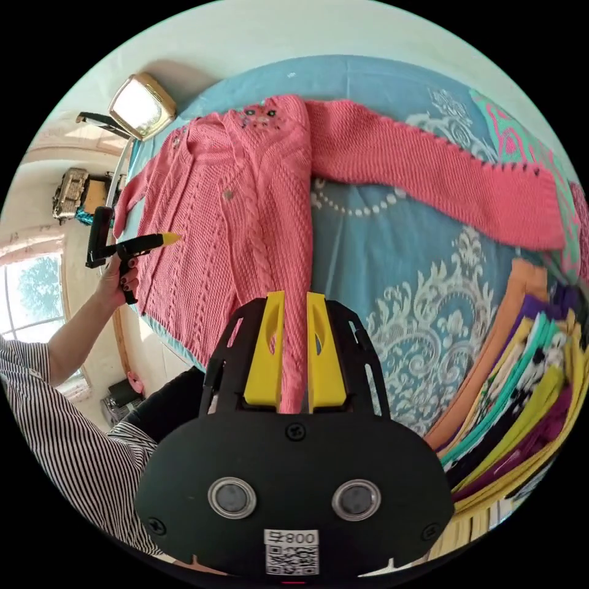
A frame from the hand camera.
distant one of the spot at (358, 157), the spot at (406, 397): spot at (406, 397)
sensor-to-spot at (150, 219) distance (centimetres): 36
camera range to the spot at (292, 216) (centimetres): 23
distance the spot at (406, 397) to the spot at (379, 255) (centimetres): 24
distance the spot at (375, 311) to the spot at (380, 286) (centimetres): 4
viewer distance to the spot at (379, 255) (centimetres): 22
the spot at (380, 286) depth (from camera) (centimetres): 23
